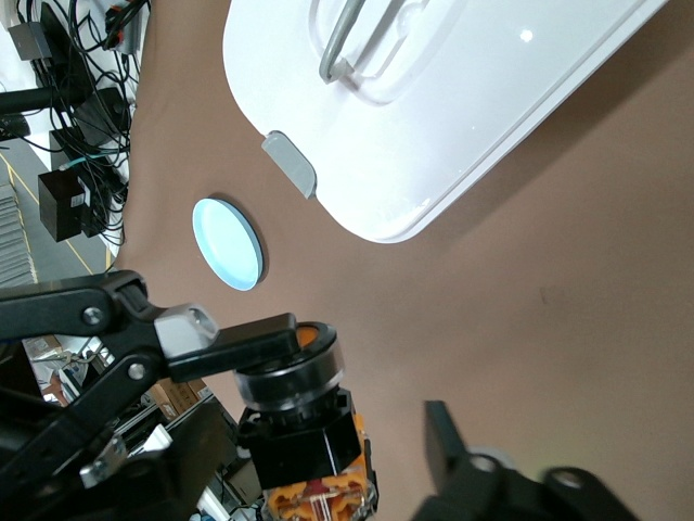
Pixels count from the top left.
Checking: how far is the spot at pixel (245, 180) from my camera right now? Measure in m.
0.672
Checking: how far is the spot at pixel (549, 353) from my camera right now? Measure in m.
0.466
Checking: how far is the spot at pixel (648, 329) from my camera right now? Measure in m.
0.388
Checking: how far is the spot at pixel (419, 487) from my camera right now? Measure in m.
0.758
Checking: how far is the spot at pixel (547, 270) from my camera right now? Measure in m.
0.425
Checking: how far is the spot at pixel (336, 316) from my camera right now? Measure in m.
0.681
